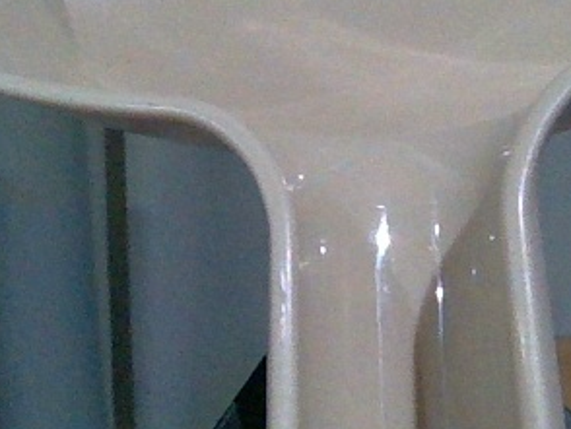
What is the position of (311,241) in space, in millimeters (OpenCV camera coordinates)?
(3, 3, 90)

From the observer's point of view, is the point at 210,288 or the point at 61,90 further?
the point at 210,288

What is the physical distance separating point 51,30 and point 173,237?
523 millimetres

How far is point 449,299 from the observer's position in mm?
87

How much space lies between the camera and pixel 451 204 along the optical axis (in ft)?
0.302

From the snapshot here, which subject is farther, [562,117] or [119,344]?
[119,344]

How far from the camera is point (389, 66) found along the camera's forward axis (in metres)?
0.165

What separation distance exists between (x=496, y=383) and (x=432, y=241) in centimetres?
2.2

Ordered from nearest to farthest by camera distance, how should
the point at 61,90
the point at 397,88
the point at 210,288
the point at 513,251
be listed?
1. the point at 513,251
2. the point at 61,90
3. the point at 397,88
4. the point at 210,288

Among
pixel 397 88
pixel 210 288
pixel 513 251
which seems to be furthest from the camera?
pixel 210 288

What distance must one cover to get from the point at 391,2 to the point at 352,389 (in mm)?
110

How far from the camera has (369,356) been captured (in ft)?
0.280

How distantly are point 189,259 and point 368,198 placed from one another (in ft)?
2.046

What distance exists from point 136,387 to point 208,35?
23.26 inches

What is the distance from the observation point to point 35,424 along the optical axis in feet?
2.369

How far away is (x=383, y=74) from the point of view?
0.164 meters

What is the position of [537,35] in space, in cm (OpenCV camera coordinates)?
(5.3, -3.7, 15.9)

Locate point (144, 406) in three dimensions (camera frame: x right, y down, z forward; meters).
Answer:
(-0.129, 0.177, 0.722)

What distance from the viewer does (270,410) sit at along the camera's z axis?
74 mm

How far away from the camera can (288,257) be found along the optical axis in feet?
0.260

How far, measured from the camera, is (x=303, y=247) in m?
0.089

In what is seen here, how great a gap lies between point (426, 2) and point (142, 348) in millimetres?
589

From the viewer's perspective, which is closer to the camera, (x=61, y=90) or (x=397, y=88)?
(x=61, y=90)
